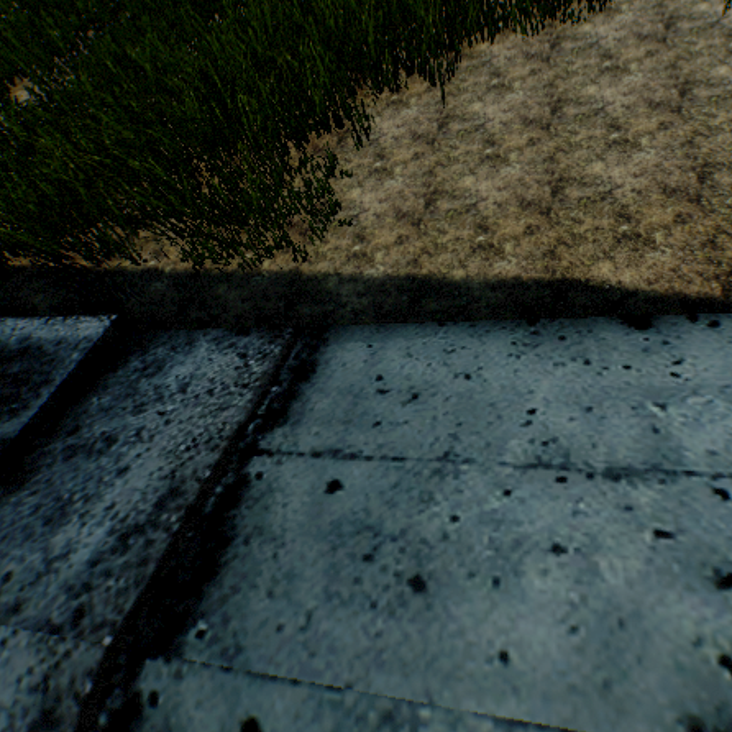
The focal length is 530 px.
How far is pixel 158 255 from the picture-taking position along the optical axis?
195 inches

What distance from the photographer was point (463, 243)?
12.7ft

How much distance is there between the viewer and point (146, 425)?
3.52 metres

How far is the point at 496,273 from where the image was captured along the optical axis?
363 centimetres

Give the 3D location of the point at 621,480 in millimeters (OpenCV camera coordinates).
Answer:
(1173, 519, 2347)

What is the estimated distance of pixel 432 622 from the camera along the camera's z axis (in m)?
2.12

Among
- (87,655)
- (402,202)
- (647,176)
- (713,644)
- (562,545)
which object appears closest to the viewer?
(713,644)

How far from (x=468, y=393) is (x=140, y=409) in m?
2.20

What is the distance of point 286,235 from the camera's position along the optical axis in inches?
173

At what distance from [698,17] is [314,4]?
4245 mm

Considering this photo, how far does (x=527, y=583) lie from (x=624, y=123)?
366 cm

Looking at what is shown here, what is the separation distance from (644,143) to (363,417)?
3.03 metres

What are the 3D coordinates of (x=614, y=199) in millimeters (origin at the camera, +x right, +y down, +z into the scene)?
(1811, -1215, 3625)

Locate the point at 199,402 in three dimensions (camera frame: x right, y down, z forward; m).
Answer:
(-1.08, 0.23, 3.57)

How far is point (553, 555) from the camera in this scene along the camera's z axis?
218 centimetres

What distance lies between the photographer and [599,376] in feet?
9.30

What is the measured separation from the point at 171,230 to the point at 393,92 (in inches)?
100

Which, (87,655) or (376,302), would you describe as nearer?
(87,655)

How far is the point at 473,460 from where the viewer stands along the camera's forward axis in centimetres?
265

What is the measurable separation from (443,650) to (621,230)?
2.88 meters

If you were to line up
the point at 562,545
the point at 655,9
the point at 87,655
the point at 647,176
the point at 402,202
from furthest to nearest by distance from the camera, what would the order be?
1. the point at 655,9
2. the point at 402,202
3. the point at 647,176
4. the point at 87,655
5. the point at 562,545

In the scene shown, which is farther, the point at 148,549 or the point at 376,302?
the point at 376,302

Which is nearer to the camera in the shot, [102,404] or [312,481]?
[312,481]
